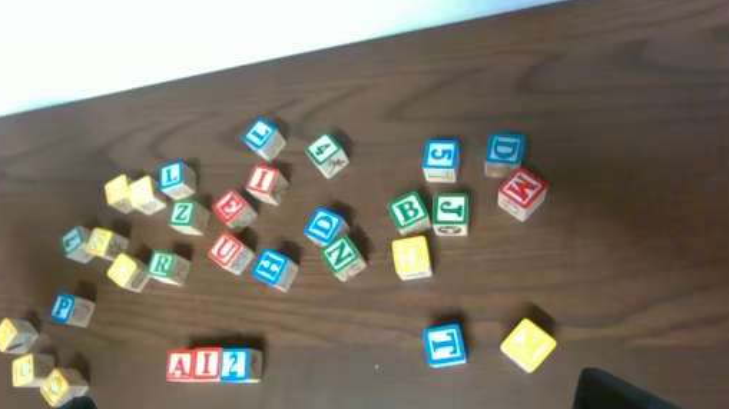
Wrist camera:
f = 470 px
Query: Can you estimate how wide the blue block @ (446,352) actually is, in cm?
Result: 3.1 cm
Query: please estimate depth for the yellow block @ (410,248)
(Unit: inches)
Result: 16.4 in
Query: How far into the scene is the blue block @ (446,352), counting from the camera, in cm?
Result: 38.1 cm
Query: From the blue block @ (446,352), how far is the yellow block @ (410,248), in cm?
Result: 9.6 cm
